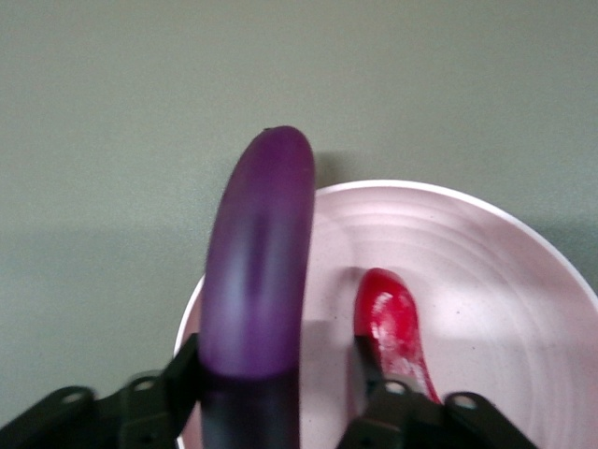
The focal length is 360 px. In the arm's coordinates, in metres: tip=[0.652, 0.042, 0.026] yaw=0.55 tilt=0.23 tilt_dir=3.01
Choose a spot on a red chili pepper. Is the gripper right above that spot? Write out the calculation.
Red chili pepper: at (385, 304)
Going straight down, the gripper lands at: (279, 365)
Offset right in the picture ≈ 0.049 m
Offset up in the picture ≈ 0.028 m
Picture right, in the arm's axes = (cos(yaw), sin(yaw)) = (cos(0.55), sin(0.55)) = (0.853, 0.523)
Picture up, in the arm's axes = (-sin(yaw), cos(yaw)) = (-0.523, 0.853)
Move = offset right * picture right + offset up * picture up = 0.049 * (0.853, 0.523) + 0.028 * (-0.523, 0.853) = (0.027, 0.050) m
New position = tip + move = (0.652, 0.042) + (0.027, 0.050) = (0.679, 0.092) m
Length of the move = sqrt(0.027^2 + 0.050^2) = 0.057 m
Lined up (within 0.02 m)? 0.057 >= 0.02, so no
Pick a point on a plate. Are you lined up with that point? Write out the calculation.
Plate: at (507, 309)
Going straight down, the gripper lands at: (279, 365)
Offset right in the picture ≈ 0.106 m
Offset up in the picture ≈ 0.023 m
Picture right, in the arm's axes = (cos(yaw), sin(yaw)) = (cos(0.55), sin(0.55)) = (0.853, 0.523)
Picture up, in the arm's axes = (-sin(yaw), cos(yaw)) = (-0.523, 0.853)
Move = offset right * picture right + offset up * picture up = 0.106 * (0.853, 0.523) + 0.023 * (-0.523, 0.853) = (0.078, 0.075) m
New position = tip + move = (0.652, 0.042) + (0.078, 0.075) = (0.730, 0.117) m
Length of the move = sqrt(0.078^2 + 0.075^2) = 0.108 m
Lined up (within 0.02 m)? 0.108 >= 0.02, so no
